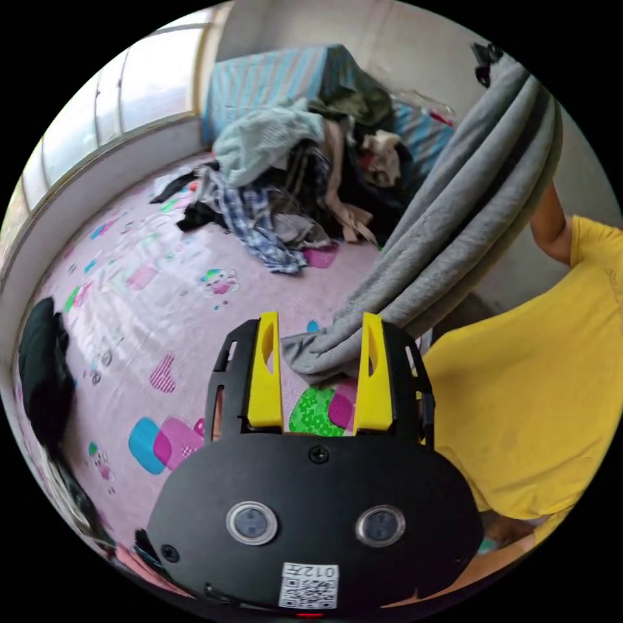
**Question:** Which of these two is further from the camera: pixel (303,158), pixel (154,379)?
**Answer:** pixel (303,158)

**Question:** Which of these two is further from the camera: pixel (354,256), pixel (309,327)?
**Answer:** pixel (354,256)

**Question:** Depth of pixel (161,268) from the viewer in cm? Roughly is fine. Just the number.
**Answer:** 63

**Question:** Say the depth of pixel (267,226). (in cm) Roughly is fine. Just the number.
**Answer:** 73

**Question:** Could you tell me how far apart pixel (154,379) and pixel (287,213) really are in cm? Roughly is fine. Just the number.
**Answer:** 84

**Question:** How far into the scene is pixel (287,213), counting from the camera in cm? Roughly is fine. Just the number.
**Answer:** 75

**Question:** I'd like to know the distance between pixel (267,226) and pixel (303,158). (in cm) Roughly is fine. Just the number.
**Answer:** 36

